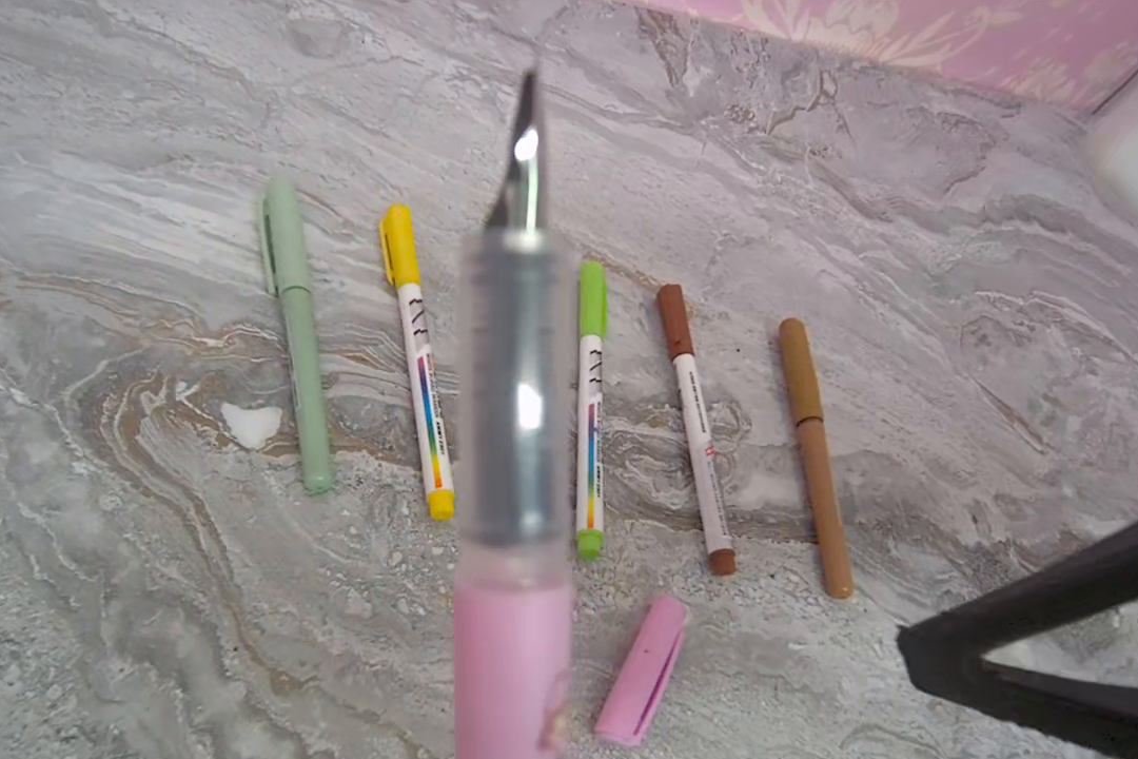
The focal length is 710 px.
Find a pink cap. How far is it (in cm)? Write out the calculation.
Position in the image: (645, 673)
Endpoints: (613, 744), (679, 602)
Size in the image = √((679 - 613)² + (744 - 602)²) = 157 px
Actual size ≈ 5.6 cm
Distance from the camera = focal length × actual size / size in the image = 710 × 5.6 / 157 = 25.3 cm
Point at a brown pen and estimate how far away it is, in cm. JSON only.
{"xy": [698, 435], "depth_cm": 31.4}
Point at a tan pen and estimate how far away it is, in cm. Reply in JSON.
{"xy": [813, 456], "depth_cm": 33.2}
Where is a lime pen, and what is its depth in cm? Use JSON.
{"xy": [592, 325], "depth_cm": 32.6}
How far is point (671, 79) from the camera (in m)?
0.453
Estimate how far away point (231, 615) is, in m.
0.232
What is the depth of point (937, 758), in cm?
28.9
